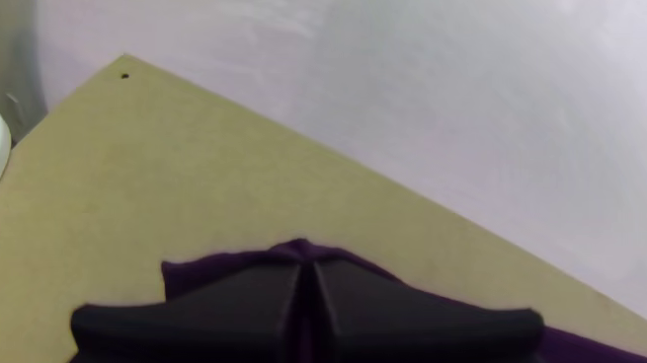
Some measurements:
- Which has the lower depth value, pixel (60,97) or pixel (350,139)?
A. pixel (60,97)
B. pixel (350,139)
- B.
- how far away is pixel (374,38) from the camera in this shot
A. 7.7 centimeters
B. 31.9 centimeters
C. 64.8 centimeters
D. 15.7 centimeters
- B.
- How far back from the lens is pixel (315,218)?
A. 22.3 centimeters
B. 13.3 centimeters
C. 62.6 centimeters
D. 37.4 centimeters
- A.
- What's the depth to pixel (490,300)?
A. 11.3 centimeters
B. 23.3 centimeters
C. 47.9 centimeters
D. 5.5 centimeters
- B.
- Figure out whether pixel (546,70) or pixel (197,194) is nearer the camera.
A. pixel (546,70)
B. pixel (197,194)
- B.
